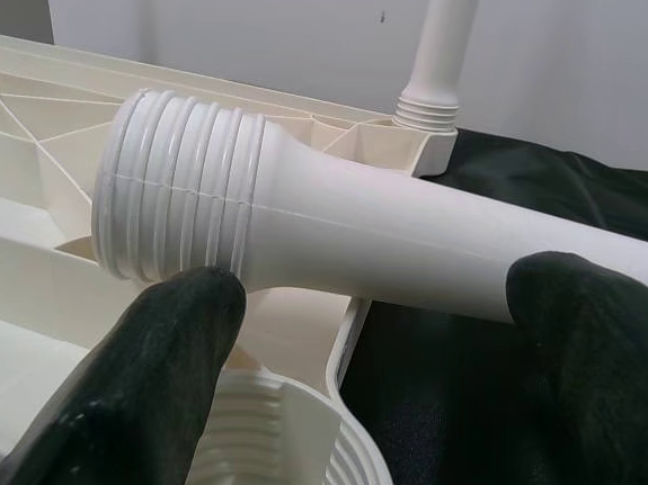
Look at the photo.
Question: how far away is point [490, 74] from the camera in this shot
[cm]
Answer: 52.4

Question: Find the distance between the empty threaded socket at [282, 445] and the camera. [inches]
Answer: 4.2

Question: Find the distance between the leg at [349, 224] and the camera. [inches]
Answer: 4.5

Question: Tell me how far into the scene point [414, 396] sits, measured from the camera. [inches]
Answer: 6.0

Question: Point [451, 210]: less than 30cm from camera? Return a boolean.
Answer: True

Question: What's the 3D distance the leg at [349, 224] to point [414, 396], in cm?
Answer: 7.1

